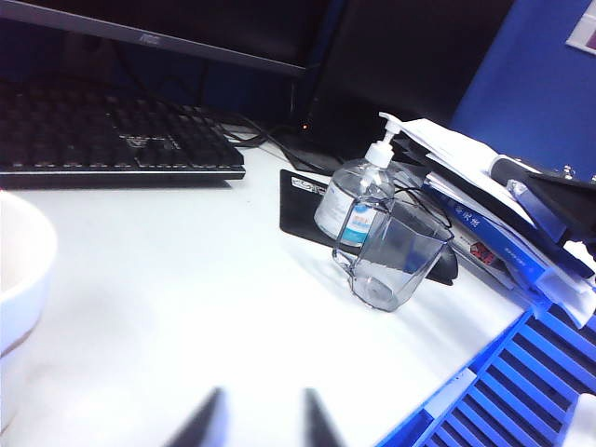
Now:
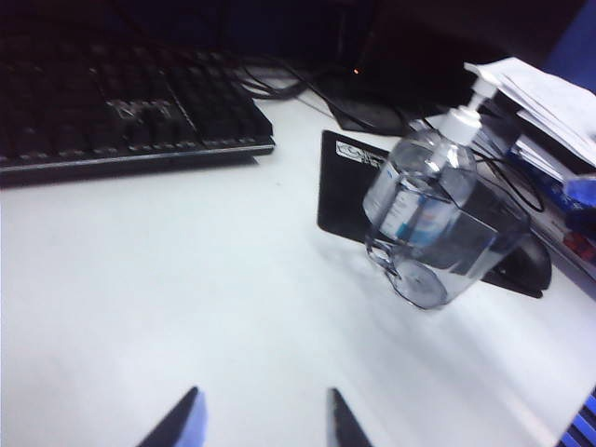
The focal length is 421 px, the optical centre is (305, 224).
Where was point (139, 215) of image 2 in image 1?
[147, 212]
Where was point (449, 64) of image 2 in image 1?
[373, 122]
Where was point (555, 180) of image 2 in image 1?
[457, 202]
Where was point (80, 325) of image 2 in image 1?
[116, 272]
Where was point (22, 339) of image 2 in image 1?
[78, 276]
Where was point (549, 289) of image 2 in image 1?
[457, 279]
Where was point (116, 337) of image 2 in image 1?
[142, 281]
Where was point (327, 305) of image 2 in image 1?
[290, 276]
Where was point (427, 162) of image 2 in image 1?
[360, 181]
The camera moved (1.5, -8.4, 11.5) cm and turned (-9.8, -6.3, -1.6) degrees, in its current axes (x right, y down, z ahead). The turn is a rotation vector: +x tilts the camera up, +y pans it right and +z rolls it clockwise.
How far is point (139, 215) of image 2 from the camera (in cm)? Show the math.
In image 1: (147, 212)
Lens distortion: small
With the camera's turn undone = (147, 212) rotated by (9.8, 6.3, 1.6) degrees = (197, 137)
Disparity in y = 137 − 215 = -78 px
Pixels from centre = 137 − 224 = -87 px
Depth = (focal length × move down − pixels from centre × move ahead) / disparity = (421 × (-8.4) − (-87) × 11.5) / (-78) = (-3536.4 − (-1000.5)) / (-78) = -2535.9 / (-78) = 32.5 cm
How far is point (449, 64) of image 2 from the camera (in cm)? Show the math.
In image 1: (373, 122)
Lens distortion: small
With the camera's turn undone = (373, 122) rotated by (9.8, 6.3, 1.6) degrees = (431, 41)
Disparity in y = 41 − 64 = -23 px
Pixels from centre = 41 − 224 = -183 px
Depth = (focal length × move down − pixels from centre × move ahead) / disparity = (421 × (-8.4) − (-183) × 11.5) / (-23) = (-3536.4 − (-2104.5)) / (-23) = -1431.9 / (-23) = 62.3 cm
